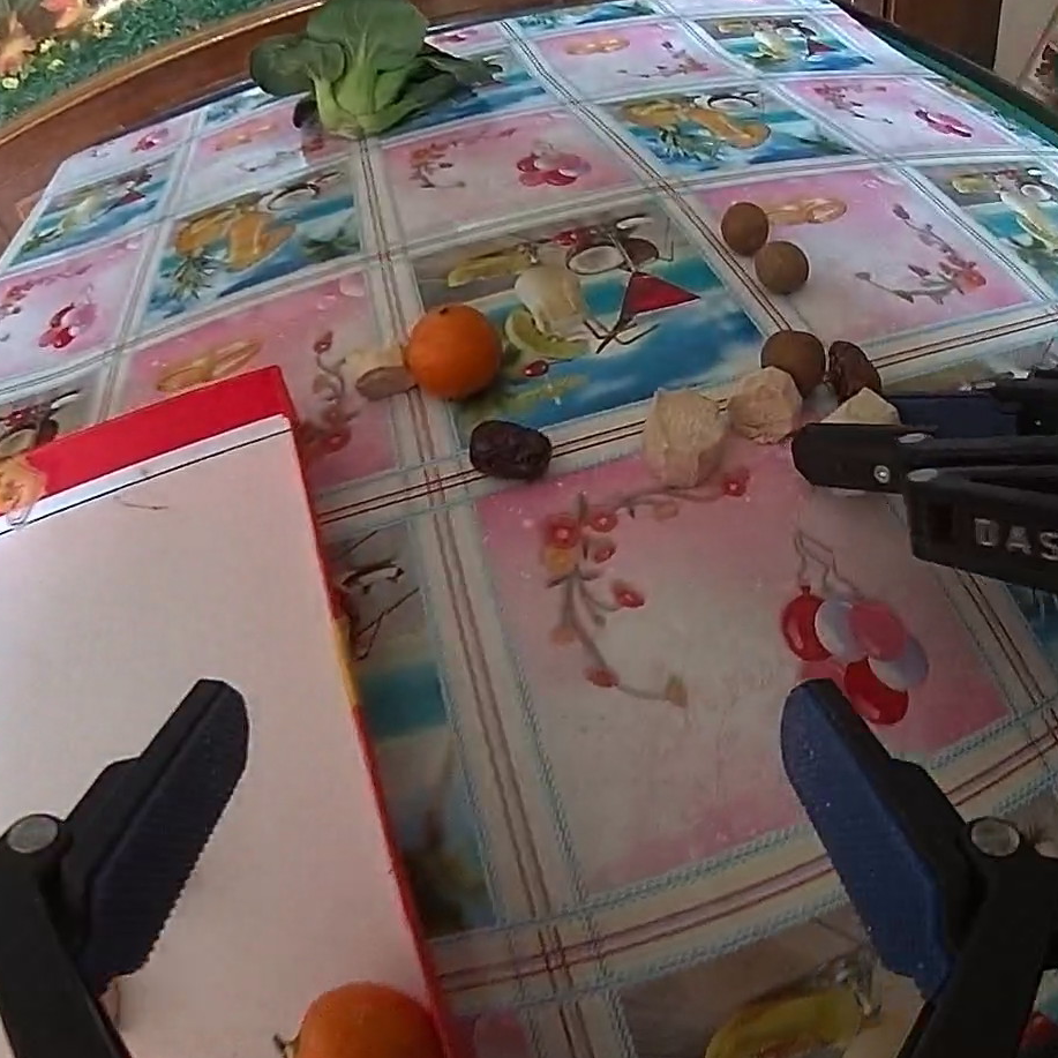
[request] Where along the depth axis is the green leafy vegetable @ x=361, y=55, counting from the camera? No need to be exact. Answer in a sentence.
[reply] The image puts the green leafy vegetable @ x=361, y=55 at a depth of 39 cm.
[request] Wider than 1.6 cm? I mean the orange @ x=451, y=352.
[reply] Yes
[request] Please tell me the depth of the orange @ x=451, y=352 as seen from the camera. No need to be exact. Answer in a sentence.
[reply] The z-distance from the camera to the orange @ x=451, y=352 is 23 cm.
